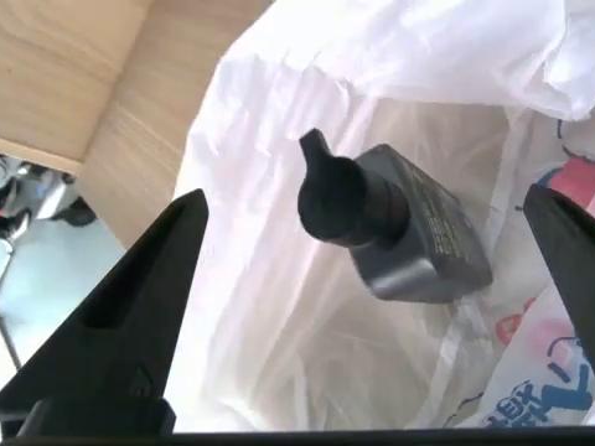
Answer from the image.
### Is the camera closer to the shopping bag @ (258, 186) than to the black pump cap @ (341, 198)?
no

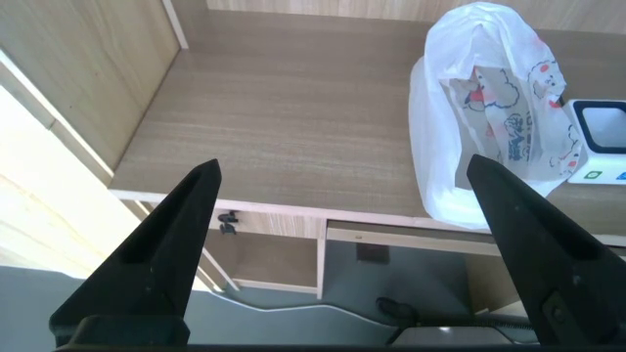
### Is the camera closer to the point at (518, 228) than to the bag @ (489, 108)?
yes

